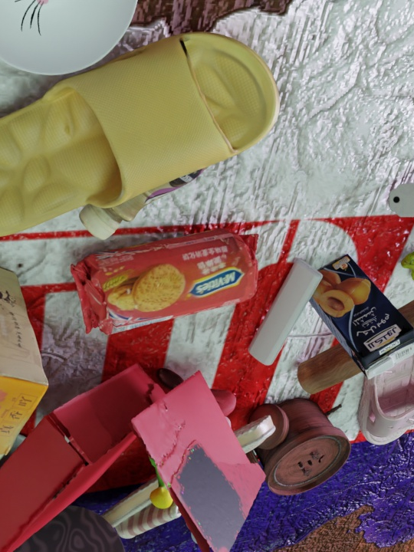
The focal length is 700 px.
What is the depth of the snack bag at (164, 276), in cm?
65.5
